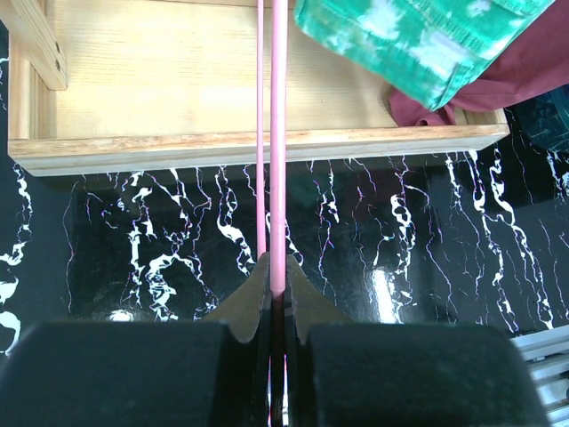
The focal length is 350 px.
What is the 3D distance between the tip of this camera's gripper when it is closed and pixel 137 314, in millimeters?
254

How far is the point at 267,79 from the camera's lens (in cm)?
43.4

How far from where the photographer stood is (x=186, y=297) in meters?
0.357

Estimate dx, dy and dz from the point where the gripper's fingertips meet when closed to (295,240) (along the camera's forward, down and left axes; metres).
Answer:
(0.252, 0.008, -0.013)

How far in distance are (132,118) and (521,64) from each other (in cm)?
43.8

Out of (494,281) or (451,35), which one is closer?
(451,35)

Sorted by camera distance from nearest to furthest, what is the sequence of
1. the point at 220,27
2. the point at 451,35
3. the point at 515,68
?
the point at 451,35 < the point at 515,68 < the point at 220,27

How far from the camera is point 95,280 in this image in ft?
1.114

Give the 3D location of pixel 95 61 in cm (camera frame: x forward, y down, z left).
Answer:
(38.7, -17.5, 21.5)

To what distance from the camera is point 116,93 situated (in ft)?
1.259

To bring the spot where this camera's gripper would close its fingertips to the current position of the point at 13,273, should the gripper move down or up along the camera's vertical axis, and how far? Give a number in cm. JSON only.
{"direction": "down", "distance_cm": 3.4}

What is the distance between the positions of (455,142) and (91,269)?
45.5cm

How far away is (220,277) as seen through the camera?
1.215ft

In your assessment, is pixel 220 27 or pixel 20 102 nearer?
pixel 20 102

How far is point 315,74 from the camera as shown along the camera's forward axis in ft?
1.500

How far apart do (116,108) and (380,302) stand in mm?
373

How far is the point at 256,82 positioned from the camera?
43.0 cm

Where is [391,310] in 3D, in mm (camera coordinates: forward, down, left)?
(410, 112, -125)

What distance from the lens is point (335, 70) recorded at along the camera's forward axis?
18.39 inches

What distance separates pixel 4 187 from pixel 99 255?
114 millimetres

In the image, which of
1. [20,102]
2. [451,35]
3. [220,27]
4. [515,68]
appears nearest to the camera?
[451,35]

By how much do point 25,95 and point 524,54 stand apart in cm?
51.2

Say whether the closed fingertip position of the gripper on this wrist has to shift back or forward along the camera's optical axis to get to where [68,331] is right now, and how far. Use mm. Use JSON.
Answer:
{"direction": "back", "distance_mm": 116}

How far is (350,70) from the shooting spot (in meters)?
0.473

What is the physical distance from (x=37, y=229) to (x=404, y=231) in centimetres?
40.8

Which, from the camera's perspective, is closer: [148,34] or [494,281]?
[148,34]

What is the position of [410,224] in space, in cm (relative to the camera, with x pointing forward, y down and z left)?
(44.5, 1.0, -16.0)
